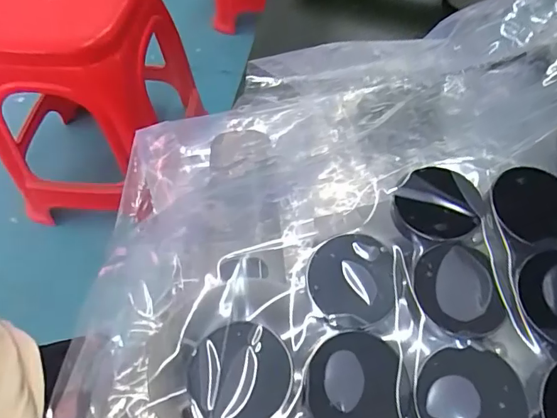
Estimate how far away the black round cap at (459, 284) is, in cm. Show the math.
Edges: (459, 243), (459, 335)
Actual span ~ 2.9 cm
Apparent span = 335 - 243 = 92 px
Focal length ~ 480 px
Distance = focal length * actual span / apparent span = 480 * 2.9 / 92 = 15.1 cm
